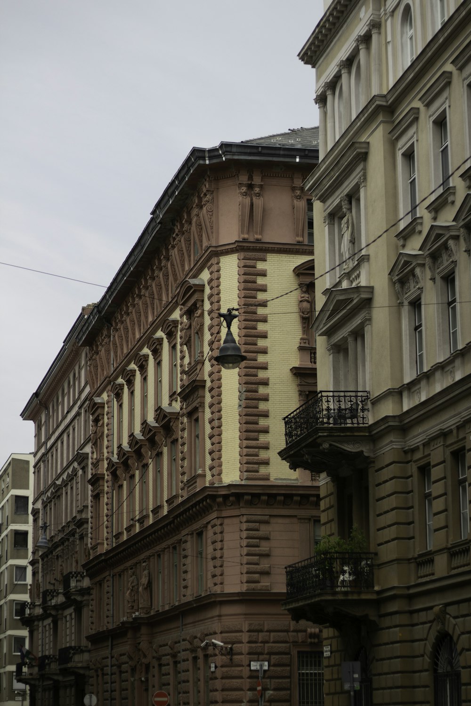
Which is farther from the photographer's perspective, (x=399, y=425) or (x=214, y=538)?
(x=214, y=538)

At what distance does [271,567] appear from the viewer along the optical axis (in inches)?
1746

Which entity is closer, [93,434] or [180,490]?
[180,490]

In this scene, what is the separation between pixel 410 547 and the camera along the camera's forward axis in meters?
30.7

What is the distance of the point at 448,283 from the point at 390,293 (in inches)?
108

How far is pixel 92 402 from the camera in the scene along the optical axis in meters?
69.8

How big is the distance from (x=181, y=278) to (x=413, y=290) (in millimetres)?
21980

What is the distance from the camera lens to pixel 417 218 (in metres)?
30.8

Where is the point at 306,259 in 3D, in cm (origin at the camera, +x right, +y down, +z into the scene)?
(255, -337, 4700)

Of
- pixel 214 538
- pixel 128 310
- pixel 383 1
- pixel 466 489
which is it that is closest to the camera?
pixel 466 489

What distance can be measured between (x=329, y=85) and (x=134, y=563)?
1100 inches

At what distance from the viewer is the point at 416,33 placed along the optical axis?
31625 mm

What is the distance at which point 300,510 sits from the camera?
148ft

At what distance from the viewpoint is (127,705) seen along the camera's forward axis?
57.8 m

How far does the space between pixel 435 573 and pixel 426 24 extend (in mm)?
12869

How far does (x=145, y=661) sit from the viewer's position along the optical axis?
54.1 metres

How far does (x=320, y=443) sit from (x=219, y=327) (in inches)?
540

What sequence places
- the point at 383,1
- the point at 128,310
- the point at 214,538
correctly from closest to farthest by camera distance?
the point at 383,1
the point at 214,538
the point at 128,310

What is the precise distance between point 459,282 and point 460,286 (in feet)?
0.47

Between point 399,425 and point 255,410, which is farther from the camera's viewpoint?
point 255,410

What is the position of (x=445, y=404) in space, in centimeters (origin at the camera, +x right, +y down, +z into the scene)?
(463, 114, 2883)

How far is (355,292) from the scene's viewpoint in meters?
33.5

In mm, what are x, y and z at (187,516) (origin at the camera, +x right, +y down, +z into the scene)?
(-1797, 6093, 48594)
